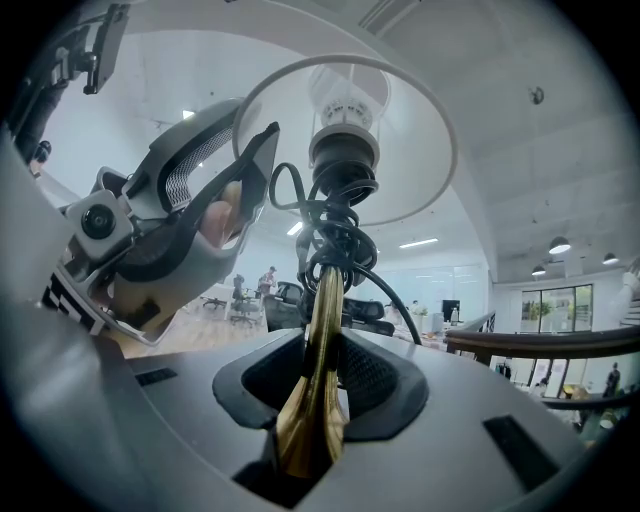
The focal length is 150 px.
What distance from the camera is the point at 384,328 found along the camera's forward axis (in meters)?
0.999

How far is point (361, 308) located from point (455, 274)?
186.79 inches

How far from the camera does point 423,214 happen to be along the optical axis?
12.586ft

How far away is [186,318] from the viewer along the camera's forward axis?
2.464m

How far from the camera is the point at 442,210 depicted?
11.130 feet

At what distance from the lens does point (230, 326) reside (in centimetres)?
284.4

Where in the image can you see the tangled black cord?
(330, 230)

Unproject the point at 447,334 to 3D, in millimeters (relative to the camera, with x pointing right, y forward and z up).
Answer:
(530, 482, -330)

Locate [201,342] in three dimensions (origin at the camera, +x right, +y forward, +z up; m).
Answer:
(-1.849, 1.784, -1.340)

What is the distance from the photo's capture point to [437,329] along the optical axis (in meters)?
1.418

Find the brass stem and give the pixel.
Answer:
(317, 399)

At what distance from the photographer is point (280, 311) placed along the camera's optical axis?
1.234m

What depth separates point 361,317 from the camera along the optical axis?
41.04 inches
